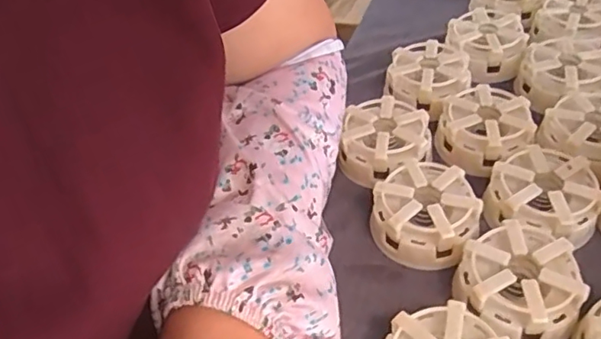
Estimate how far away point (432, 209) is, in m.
0.33
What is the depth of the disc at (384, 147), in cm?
39.5
